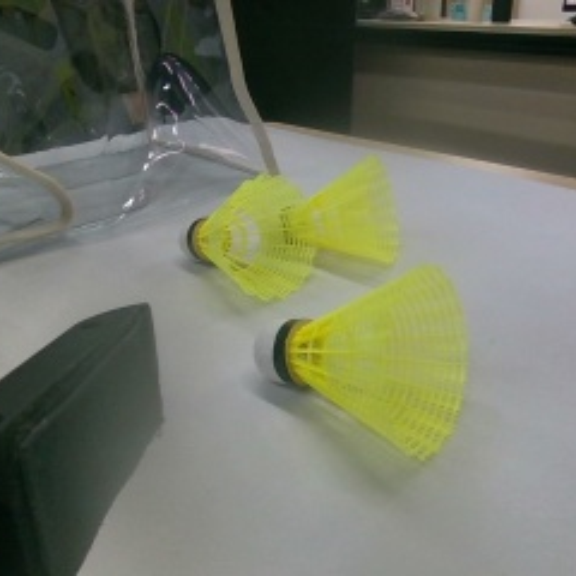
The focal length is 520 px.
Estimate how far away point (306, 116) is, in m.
1.266
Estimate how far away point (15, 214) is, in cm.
37.1
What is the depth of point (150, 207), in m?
0.393
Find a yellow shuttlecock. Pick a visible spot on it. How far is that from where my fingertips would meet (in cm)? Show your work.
Where the fingertips would meet: pixel (397, 327), depth ≈ 11.2 cm
Yellow shuttlecock: pixel (409, 392), depth ≈ 19.9 cm
Ahead = object depth − fingertip depth = 19.9 − 11.2 = 8.7 cm
Right of the fingertips ≈ 1.1 cm
Down from the fingertips ≈ 3.1 cm
Straight-line distance = √(ahead² + right² + down²) = √(8.7² + 1.1² + 3.1²) = 9.3 cm
